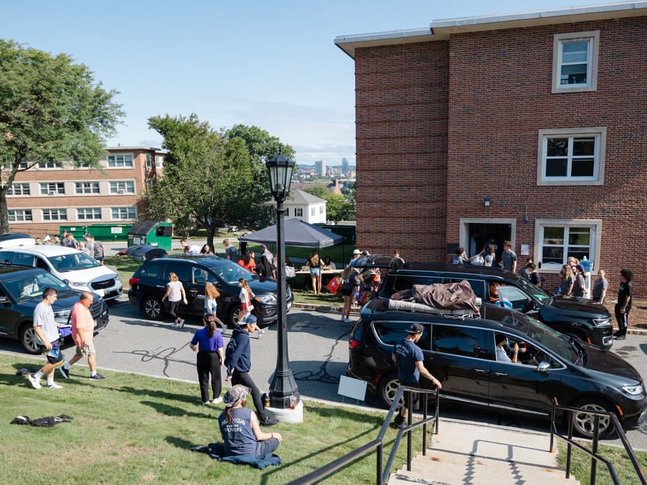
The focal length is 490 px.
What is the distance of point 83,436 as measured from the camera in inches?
246

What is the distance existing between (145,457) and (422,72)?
16.4 m

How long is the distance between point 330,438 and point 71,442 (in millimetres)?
3328

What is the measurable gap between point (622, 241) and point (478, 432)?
1224 cm

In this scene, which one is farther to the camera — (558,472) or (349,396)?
(349,396)

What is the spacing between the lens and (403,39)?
1810 centimetres

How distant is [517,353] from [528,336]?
0.33 meters

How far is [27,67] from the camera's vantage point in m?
36.1

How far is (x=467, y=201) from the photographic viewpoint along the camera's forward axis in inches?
691

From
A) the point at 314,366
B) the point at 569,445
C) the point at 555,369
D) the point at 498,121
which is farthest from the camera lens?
the point at 498,121

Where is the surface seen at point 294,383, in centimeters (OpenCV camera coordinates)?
(-45, 217, 756)

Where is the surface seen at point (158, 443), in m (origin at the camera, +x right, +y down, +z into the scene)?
(-2.11, 2.56, 6.23)

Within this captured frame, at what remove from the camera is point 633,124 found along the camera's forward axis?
15848mm

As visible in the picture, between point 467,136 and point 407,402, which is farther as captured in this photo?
point 467,136

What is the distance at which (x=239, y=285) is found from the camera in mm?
12505

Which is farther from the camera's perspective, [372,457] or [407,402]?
[407,402]

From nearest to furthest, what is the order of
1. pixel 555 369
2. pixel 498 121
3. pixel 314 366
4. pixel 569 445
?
pixel 569 445, pixel 555 369, pixel 314 366, pixel 498 121

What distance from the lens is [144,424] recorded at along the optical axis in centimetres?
685

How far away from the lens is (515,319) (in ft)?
27.4

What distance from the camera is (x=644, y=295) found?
16.3m

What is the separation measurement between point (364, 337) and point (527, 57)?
12.9 meters

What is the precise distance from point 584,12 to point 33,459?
17.9 meters

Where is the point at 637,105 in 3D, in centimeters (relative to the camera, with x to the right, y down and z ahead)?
(995, -435, 1576)
